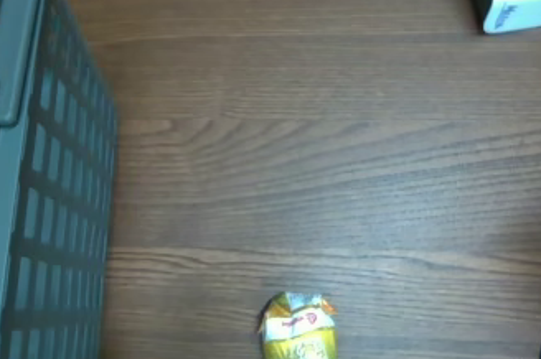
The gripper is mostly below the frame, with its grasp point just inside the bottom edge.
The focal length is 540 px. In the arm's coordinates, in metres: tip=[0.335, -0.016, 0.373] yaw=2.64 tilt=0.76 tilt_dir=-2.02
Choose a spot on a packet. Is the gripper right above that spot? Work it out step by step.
Packet: pixel (296, 320)
Spot straight below the gripper: (268, 326)
Gap right in the picture ≈ 0.022 m
Gap up in the picture ≈ 0.005 m
Picture right, in the arm's axes = (cos(yaw), sin(yaw)) = (cos(2.64), sin(2.64)) = (-0.877, 0.481)
Picture up, in the arm's axes = (-sin(yaw), cos(yaw)) = (-0.481, -0.877)
Move = gap right × picture right + gap up × picture up = 0.022 × (-0.877, 0.481) + 0.005 × (-0.481, -0.877) = (-0.022, 0.006) m
Target = tip + move = (0.335, -0.016) + (-0.022, 0.006) = (0.313, -0.010) m
Distance to move = √((-0.022)² + 0.006²) = 0.023 m
Lined up (within 0.02 m)? 0.023 ≥ 0.02, so no
